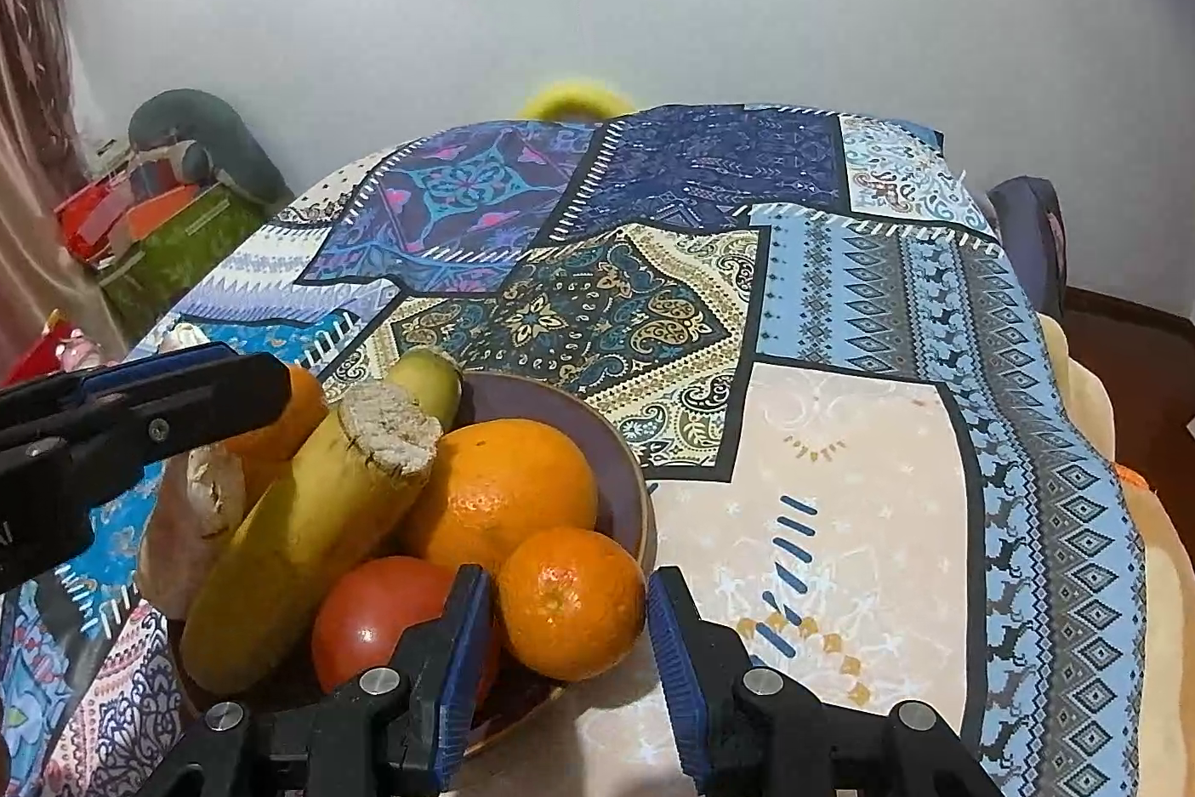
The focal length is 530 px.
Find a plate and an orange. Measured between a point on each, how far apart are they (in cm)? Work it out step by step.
Plate: at (492, 396), depth: about 23.3 cm
Orange: at (571, 592), depth: about 11.4 cm
Offset in the image plane: about 6.6 cm
Depth offset = 23.3 - 11.4 = 11.9 cm
Distance = sqrt(offset in the image plane^2 + depth offset^2) = sqrt(6.6^2 + 11.9^2) = 13.6 cm
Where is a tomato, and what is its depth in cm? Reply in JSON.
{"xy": [383, 596], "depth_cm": 12.2}
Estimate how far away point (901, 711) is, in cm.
6.3
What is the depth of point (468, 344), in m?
0.296
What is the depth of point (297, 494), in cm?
12.1
